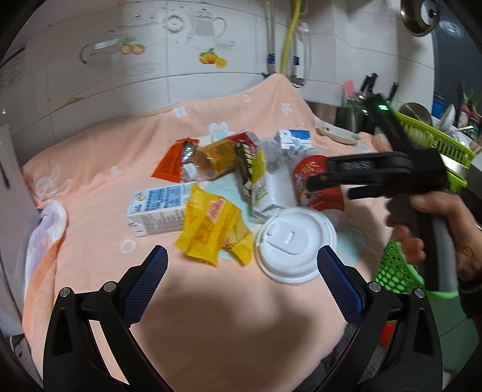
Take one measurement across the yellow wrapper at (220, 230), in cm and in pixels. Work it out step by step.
Real size ≈ 7.8 cm
Edges: (184, 218), (252, 241)
Apparent size = √((252 - 184)² + (241 - 218)²) = 72 px
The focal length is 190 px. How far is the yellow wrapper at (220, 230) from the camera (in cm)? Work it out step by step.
Depth = focal length · real size / apparent size = 190 · 7.8 / 72 = 20.6 cm
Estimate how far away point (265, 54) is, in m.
0.542
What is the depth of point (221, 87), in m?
0.508
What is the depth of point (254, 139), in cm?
39.4
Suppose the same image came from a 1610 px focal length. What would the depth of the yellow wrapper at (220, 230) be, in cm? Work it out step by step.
Depth = focal length · real size / apparent size = 1610 · 7.8 / 72 = 174.4 cm
